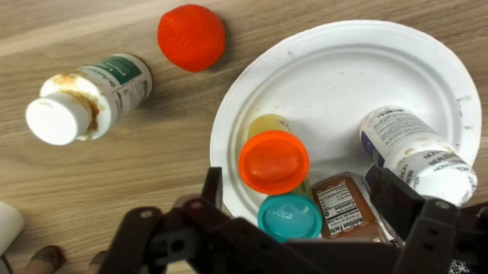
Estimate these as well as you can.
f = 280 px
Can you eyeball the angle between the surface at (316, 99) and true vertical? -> 88 degrees
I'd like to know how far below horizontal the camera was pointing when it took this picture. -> 64 degrees
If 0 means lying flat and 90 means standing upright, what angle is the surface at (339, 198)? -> 89 degrees
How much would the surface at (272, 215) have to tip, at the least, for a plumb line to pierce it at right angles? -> 12 degrees
